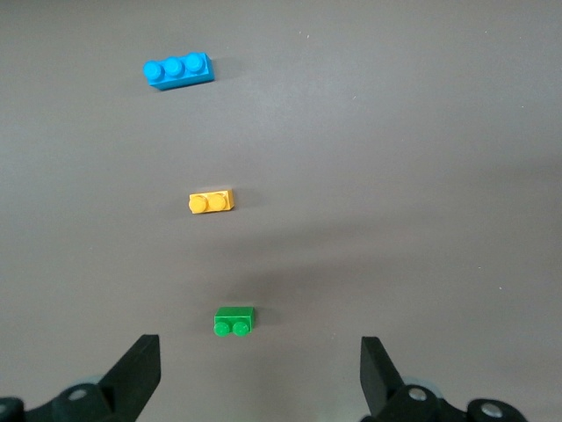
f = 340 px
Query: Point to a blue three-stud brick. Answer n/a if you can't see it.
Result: (178, 70)
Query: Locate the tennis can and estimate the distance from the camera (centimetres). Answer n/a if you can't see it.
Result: n/a
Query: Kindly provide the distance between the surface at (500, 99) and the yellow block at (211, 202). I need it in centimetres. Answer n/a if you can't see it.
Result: Approx. 49.1 cm.
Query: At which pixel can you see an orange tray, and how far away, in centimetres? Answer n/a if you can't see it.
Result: n/a
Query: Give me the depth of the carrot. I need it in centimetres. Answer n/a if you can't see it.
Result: n/a
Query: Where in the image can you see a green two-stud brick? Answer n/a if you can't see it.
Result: (234, 322)
